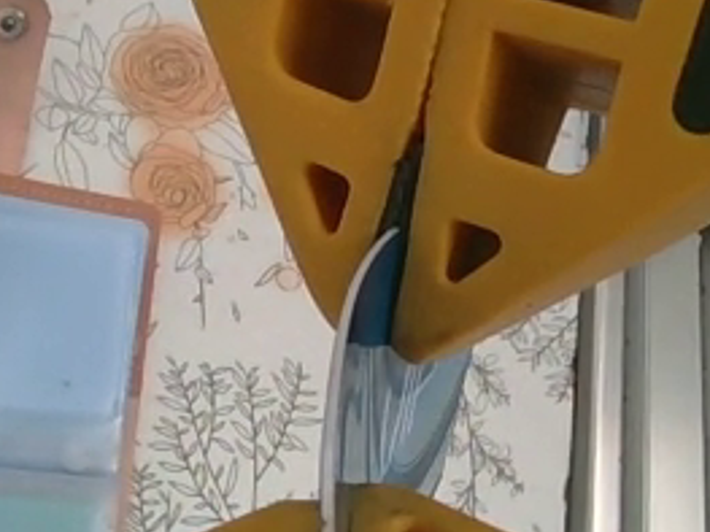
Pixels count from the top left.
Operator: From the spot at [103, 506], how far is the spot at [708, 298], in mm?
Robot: roughly 222 millimeters
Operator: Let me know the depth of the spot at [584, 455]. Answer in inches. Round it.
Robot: Close to 13 inches.
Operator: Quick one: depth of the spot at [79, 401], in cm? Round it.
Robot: Roughly 27 centimeters.
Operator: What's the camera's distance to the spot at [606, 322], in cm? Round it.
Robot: 35 centimeters from the camera.
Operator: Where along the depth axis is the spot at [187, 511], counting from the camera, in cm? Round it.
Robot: 28 centimeters, roughly.
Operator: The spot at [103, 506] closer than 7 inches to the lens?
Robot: nope
